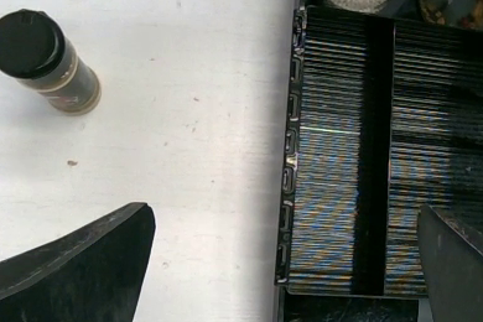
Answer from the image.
How far apart are the fingertips and the slim bottle at 41,60?
Answer:
Around 202 mm.
